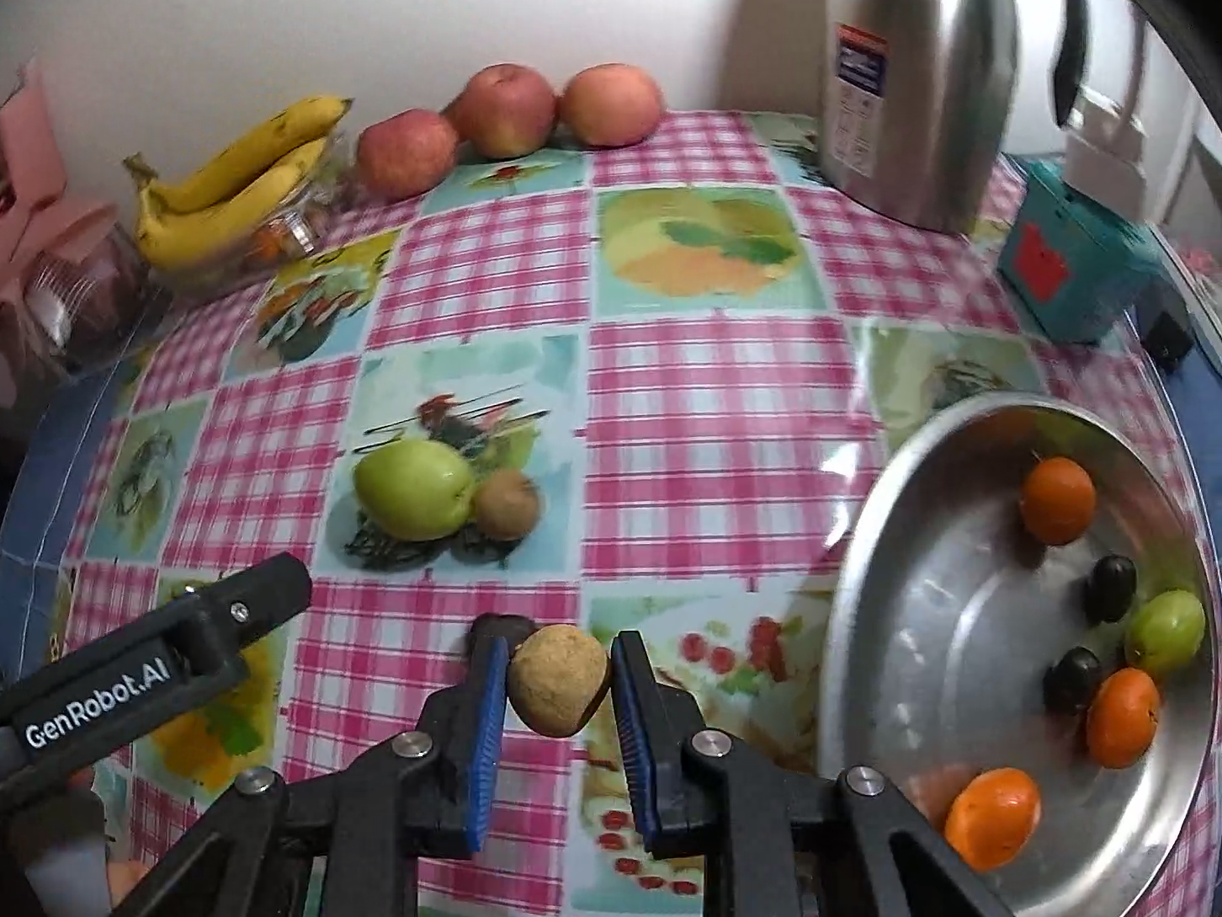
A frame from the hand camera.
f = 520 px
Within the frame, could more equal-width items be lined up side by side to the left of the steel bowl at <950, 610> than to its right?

Yes.

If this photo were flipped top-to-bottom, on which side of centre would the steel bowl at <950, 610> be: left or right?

Right.

